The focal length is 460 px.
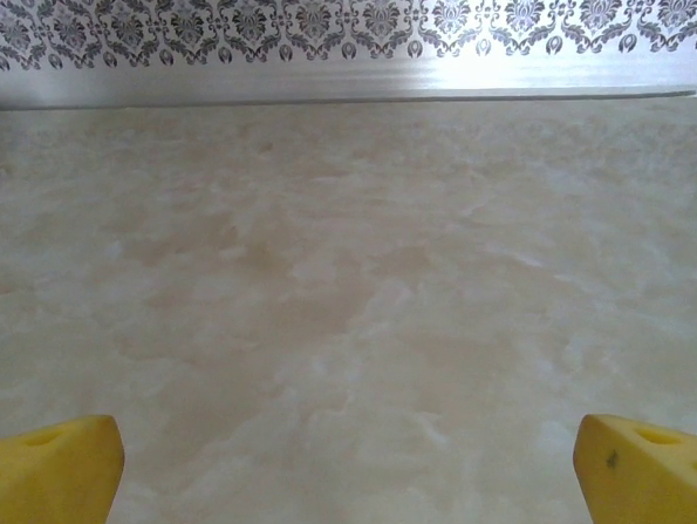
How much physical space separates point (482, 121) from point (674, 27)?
17.5 cm

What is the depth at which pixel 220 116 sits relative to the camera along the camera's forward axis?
1.418 feet

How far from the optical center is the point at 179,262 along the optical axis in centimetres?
28.3

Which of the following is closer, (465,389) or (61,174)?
(465,389)

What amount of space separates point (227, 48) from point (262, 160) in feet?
0.470

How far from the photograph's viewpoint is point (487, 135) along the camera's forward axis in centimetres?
37.3

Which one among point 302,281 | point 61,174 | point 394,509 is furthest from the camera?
point 61,174

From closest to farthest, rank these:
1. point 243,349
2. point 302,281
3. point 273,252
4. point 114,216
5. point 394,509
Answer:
point 394,509
point 243,349
point 302,281
point 273,252
point 114,216

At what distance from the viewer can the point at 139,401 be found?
212mm

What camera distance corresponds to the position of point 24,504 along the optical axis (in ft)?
0.218

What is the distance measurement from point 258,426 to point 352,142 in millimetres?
252

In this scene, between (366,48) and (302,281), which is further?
(366,48)

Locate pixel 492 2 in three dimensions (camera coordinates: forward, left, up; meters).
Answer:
(0.382, -0.122, 0.219)

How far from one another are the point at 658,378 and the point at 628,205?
0.135 meters

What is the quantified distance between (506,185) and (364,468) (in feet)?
0.718

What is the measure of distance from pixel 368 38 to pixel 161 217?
0.804ft

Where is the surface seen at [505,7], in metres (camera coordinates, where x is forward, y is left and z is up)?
(0.383, -0.133, 0.215)

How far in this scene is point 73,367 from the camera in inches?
9.03

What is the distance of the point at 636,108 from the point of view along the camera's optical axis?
1.285ft

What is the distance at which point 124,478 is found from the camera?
0.186 metres

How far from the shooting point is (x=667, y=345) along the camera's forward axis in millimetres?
214

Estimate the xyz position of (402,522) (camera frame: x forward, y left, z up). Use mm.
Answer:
(167, -20, -95)
